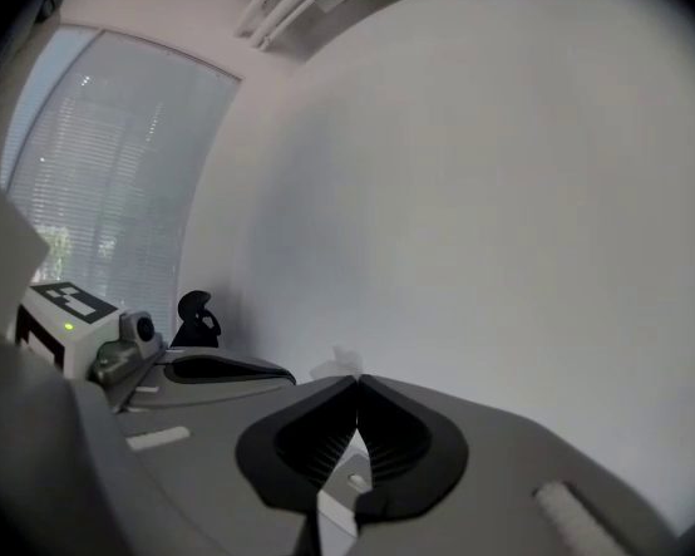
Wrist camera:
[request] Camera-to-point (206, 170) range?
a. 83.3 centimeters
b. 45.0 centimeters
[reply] a. 83.3 centimeters
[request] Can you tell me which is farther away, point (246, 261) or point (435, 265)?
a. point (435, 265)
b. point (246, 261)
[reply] b. point (246, 261)
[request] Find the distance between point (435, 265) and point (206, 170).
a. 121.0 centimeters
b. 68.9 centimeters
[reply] a. 121.0 centimeters
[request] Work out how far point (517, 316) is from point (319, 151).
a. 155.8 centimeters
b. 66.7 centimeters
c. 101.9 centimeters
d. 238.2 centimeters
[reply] b. 66.7 centimeters
